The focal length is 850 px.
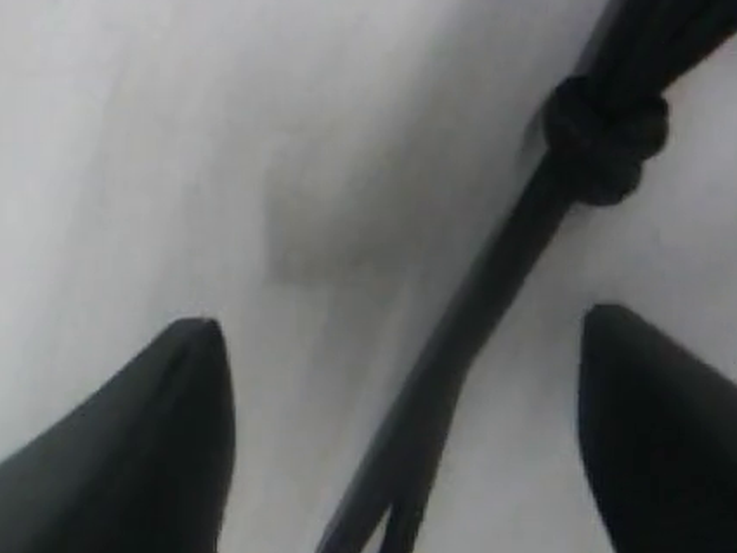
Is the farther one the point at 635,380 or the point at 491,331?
the point at 491,331

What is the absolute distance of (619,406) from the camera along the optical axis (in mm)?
103

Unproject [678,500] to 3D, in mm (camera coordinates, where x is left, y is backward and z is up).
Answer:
(-31, -87, -22)

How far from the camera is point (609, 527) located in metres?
0.113

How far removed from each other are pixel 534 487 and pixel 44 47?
0.114m

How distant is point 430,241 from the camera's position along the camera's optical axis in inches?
5.57

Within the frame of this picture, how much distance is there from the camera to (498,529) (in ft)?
0.542

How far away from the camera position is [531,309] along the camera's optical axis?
14.4cm

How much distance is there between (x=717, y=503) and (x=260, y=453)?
105 mm

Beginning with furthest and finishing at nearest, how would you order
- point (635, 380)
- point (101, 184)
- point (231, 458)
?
point (101, 184), point (231, 458), point (635, 380)

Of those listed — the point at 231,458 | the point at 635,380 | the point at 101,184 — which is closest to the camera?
the point at 635,380

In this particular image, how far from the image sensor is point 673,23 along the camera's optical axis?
113mm

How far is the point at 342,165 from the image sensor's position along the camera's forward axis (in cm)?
13.8

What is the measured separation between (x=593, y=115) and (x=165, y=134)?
0.227ft

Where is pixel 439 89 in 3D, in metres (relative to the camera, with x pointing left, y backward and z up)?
(-0.011, -0.130, 0.029)

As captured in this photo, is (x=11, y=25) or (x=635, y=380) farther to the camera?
(x=11, y=25)

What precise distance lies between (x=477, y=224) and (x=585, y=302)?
0.023 m

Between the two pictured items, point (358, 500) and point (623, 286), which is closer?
point (623, 286)

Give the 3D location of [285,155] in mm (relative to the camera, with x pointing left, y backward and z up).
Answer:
(14, -139, 20)

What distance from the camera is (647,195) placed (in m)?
0.133

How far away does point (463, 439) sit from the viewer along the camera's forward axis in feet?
0.515

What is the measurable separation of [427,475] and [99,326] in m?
0.066

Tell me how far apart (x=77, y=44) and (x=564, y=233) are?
84 mm
